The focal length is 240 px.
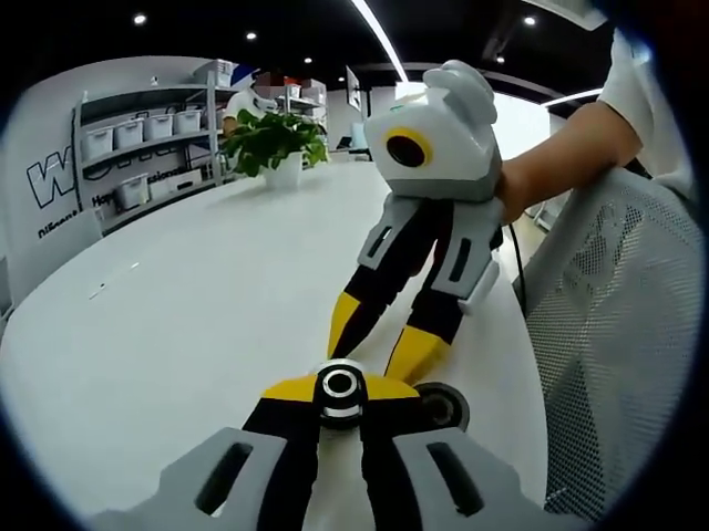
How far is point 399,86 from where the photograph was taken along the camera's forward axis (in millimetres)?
4174

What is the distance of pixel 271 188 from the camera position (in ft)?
2.455

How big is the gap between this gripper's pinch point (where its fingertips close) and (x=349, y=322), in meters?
0.042

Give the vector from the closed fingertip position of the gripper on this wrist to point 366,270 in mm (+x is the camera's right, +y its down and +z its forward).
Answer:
(8, -58, 45)

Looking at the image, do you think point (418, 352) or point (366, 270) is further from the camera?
point (366, 270)

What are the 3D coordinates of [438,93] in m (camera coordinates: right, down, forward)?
(0.048, -0.095, 0.093)

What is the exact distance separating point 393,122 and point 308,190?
0.641 metres

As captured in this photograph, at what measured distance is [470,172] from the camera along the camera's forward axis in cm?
10.5

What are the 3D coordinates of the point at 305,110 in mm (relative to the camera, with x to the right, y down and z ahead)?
(-840, -3028, 3625)

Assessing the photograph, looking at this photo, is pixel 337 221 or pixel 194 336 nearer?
pixel 194 336

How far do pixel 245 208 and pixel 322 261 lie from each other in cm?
39.5

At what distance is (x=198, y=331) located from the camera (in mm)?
179

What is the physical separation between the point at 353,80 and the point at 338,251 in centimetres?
207.9

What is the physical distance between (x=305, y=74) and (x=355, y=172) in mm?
4338

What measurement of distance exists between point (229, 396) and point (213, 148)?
2517 millimetres

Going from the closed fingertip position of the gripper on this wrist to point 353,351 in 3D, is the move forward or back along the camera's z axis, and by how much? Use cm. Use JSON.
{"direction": "forward", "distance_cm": 5.3}

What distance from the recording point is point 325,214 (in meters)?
0.468

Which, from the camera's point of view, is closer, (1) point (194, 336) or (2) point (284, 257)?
(1) point (194, 336)

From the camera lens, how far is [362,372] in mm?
132

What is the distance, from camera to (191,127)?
1.524m

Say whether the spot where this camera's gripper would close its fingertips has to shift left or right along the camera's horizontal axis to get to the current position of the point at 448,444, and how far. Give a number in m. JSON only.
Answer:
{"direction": "right", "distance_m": 0.024}

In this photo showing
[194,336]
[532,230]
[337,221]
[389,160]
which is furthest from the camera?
[532,230]

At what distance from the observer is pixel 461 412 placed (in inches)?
3.94

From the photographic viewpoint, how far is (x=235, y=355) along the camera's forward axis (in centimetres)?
16.0

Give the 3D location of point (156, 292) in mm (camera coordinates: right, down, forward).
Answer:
(-254, 30, 230)

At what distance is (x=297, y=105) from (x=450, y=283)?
4357mm

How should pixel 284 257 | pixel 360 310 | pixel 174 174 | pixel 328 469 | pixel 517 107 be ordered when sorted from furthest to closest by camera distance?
pixel 517 107
pixel 174 174
pixel 284 257
pixel 360 310
pixel 328 469
